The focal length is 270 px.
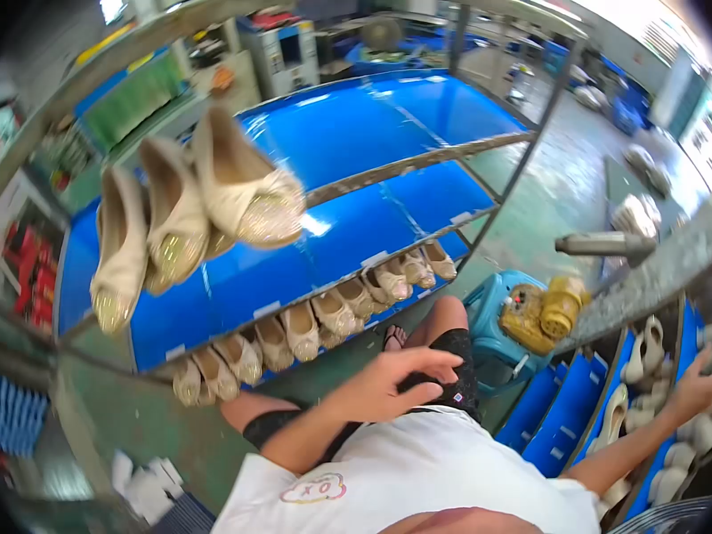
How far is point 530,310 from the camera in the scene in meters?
0.684

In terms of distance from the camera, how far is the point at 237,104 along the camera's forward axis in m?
1.578

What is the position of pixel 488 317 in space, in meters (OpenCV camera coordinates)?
(0.415, 0.157, 0.770)

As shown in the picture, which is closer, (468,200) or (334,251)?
(334,251)

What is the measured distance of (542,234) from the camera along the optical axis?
4.573 ft

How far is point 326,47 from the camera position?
65.72 inches

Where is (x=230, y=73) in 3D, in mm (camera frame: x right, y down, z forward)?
(-869, -1330, 1377)

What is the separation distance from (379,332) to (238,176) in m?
1.013

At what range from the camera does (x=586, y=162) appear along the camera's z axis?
175.9 cm

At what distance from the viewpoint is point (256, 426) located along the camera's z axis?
57.0cm

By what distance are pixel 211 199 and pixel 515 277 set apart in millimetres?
922

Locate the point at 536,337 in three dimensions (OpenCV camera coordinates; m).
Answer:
(0.526, 0.204, 0.651)

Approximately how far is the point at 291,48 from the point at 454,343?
2.598 meters

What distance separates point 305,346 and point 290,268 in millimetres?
195

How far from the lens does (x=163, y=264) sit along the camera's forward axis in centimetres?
23.0

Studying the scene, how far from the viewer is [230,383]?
23.18 inches

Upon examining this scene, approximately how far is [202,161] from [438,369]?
0.385m

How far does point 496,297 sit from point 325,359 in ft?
2.821

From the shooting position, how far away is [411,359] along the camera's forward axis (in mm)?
303
